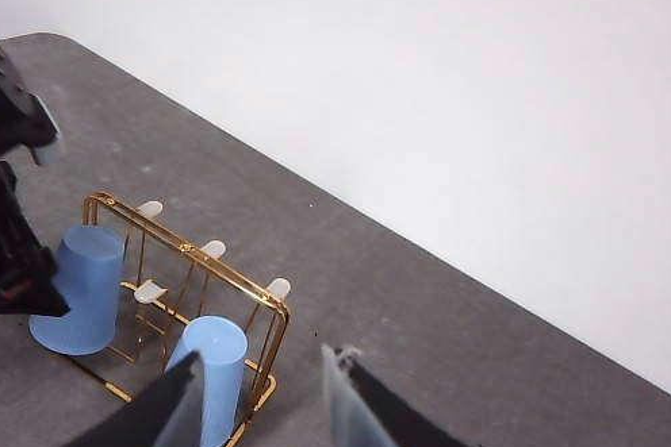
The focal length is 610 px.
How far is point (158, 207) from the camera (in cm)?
62.1
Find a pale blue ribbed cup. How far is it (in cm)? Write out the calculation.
Position in the image: (89, 257)
Edge pixels: (61, 353), (111, 229)
Span in the image = sqrt((111 - 61)^2 + (353 - 229)^2) = 134 px
True span: about 12.3 cm
Depth = focal length * true span / span in the image = 610 * 12.3 / 134 = 56.0 cm
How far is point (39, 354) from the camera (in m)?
0.62
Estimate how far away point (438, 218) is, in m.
0.91
